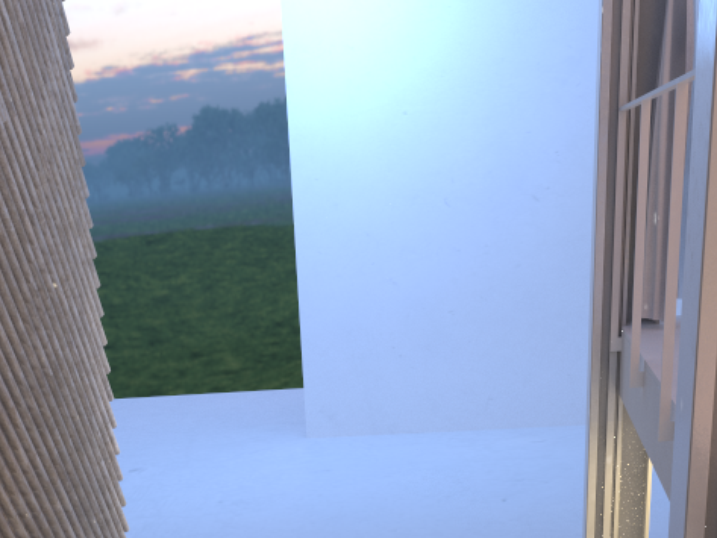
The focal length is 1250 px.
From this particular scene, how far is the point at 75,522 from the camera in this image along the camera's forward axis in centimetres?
440

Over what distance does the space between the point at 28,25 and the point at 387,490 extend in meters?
4.09

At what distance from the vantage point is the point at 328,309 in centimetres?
972

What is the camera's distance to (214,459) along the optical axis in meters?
9.20

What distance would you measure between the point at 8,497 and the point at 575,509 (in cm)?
409

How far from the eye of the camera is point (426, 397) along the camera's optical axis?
9684 millimetres

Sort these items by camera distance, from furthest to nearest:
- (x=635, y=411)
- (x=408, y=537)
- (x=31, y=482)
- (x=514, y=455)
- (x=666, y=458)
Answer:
(x=514, y=455)
(x=408, y=537)
(x=31, y=482)
(x=635, y=411)
(x=666, y=458)

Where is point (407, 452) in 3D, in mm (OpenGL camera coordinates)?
(362, -1233, -9018)

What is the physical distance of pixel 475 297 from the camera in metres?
9.60

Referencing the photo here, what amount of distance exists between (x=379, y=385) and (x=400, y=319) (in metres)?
0.49

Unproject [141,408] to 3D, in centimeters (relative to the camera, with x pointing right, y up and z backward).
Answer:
(-199, -121, -1186)

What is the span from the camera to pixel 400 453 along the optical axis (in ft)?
29.5

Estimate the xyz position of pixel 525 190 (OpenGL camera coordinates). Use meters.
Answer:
(1.13, 0.47, -9.52)

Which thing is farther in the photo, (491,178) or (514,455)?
(491,178)

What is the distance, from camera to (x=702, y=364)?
148 centimetres

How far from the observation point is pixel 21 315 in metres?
4.07

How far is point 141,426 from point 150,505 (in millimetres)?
3032

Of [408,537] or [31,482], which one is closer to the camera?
[31,482]

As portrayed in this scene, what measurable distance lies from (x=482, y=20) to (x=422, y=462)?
2900mm

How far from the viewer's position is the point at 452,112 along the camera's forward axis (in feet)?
31.3

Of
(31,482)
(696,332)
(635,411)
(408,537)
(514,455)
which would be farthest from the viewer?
(514,455)

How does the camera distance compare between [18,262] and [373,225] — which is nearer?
[18,262]

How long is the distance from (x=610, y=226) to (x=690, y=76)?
135cm
